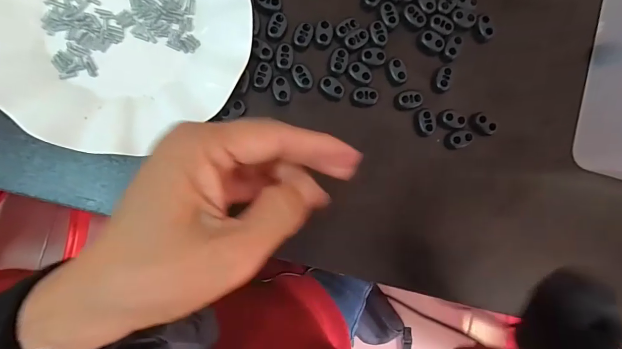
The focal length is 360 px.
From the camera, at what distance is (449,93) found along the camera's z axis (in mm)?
298

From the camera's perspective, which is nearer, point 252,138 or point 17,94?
point 252,138

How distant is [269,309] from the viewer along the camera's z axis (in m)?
0.298

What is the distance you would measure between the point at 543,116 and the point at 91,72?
355 millimetres

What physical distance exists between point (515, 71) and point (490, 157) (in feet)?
0.248

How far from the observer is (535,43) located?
1.002 feet

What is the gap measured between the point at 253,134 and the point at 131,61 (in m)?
0.166

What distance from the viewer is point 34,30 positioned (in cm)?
25.2

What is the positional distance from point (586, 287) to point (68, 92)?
338 mm

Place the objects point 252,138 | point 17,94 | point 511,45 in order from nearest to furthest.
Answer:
point 252,138 < point 17,94 < point 511,45

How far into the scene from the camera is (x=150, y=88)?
264 mm

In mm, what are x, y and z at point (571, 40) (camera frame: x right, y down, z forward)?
(221, -114, 307)

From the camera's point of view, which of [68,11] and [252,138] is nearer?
[252,138]

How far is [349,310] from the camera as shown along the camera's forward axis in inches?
18.88

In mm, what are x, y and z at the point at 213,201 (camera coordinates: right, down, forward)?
(-41, 11, 151)

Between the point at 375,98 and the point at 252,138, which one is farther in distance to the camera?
the point at 375,98

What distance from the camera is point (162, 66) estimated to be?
26.6 cm

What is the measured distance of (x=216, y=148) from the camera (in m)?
0.148

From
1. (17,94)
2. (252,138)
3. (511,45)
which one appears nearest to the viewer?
(252,138)

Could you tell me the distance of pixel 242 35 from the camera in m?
0.258

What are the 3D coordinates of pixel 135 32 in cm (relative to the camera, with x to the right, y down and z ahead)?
(-12.9, -10.4, 26.5)

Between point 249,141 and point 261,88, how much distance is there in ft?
0.438

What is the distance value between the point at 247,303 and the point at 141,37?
21.5 centimetres
